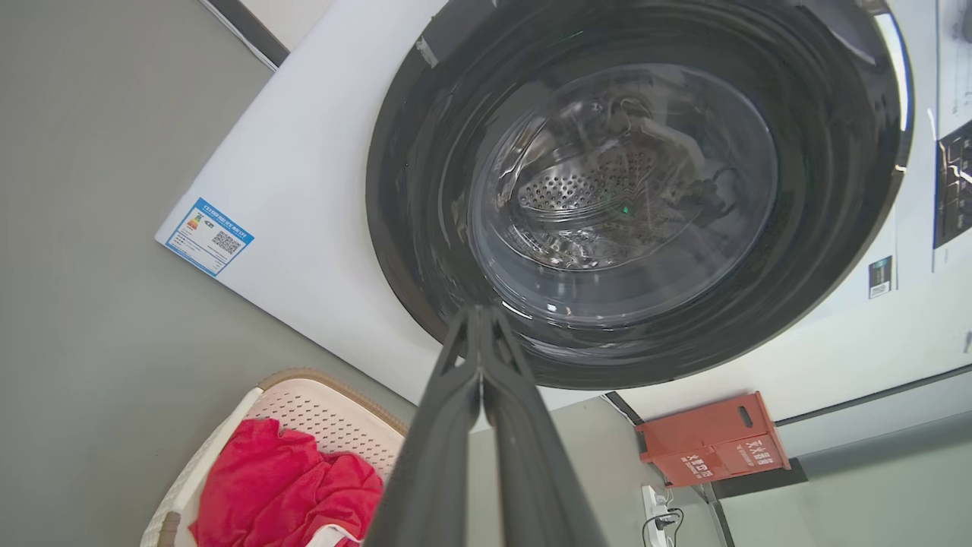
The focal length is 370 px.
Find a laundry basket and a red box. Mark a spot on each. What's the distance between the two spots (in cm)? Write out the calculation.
Laundry basket: at (298, 397), depth ≈ 43.5 cm
Red box: at (714, 443), depth ≈ 118.6 cm
Offset in the image plane ≈ 106.3 cm
Depth offset = 118.6 − 43.5 = 75.1 cm
Total distance = √(offset in the image plane² + depth offset²) = √(106.3² + 75.1²) = 130.2 cm
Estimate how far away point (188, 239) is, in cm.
44.3
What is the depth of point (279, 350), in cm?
53.5
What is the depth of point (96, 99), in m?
0.499
